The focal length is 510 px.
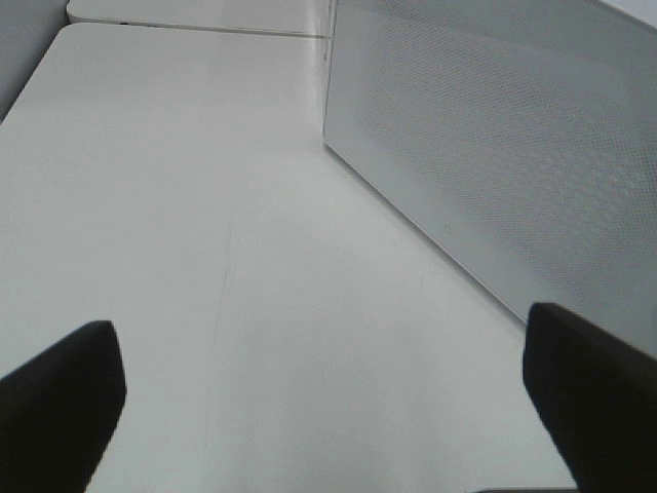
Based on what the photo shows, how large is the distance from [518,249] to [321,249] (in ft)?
0.538

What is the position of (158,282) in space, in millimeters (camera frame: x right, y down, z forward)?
(-138, 48, 417)

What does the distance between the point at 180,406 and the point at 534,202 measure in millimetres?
280

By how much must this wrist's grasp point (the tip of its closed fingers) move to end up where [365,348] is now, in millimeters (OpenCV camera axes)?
(30, 64, 268)

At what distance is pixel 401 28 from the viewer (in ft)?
1.242

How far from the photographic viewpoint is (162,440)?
33.7 centimetres

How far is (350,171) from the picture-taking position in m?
0.518

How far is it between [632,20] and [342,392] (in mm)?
285

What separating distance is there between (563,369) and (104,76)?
2.023 ft

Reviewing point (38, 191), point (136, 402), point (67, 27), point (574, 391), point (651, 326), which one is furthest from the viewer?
point (67, 27)

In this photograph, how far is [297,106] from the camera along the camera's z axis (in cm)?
58.2

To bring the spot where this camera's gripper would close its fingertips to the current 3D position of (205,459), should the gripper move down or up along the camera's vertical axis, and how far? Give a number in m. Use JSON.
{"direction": "down", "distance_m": 0.121}

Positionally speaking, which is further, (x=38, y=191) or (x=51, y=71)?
(x=51, y=71)

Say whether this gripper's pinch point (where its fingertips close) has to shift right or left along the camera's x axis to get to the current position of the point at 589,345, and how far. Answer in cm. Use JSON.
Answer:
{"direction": "right", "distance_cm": 5.0}

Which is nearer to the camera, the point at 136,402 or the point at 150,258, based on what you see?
the point at 136,402

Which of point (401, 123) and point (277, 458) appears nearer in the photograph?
point (277, 458)

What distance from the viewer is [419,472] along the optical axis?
0.333 m

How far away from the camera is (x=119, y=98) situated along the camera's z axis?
0.574 meters

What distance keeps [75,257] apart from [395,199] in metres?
0.284

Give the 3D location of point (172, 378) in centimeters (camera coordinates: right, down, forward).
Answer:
(-11.0, 11.1, 36.5)

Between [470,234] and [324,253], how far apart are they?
4.91 inches

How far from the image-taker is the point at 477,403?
14.42 inches

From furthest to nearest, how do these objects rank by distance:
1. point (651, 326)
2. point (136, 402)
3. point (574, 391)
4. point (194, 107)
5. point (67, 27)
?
point (67, 27) > point (194, 107) > point (136, 402) > point (651, 326) > point (574, 391)

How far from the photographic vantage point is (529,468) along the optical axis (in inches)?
13.36

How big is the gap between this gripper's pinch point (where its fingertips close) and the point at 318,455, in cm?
24.7

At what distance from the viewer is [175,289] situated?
414mm

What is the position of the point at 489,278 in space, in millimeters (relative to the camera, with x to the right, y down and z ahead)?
(133, 45, 416)
